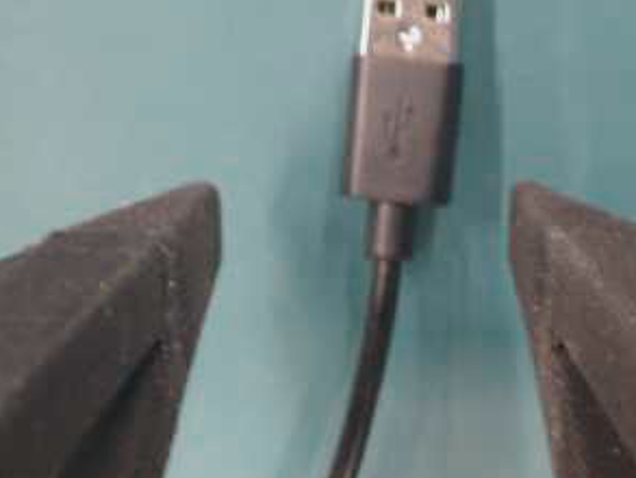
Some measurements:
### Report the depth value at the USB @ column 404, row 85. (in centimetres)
Close to 15.7 centimetres.

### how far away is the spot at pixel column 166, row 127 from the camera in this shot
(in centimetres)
Approximately 17.4 centimetres.

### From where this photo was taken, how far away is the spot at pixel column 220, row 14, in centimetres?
17.1 centimetres from the camera.

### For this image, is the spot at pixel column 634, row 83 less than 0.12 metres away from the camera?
No.

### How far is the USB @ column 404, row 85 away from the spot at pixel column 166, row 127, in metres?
I get 0.033 metres.

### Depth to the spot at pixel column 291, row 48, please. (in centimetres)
17.1 centimetres, roughly.

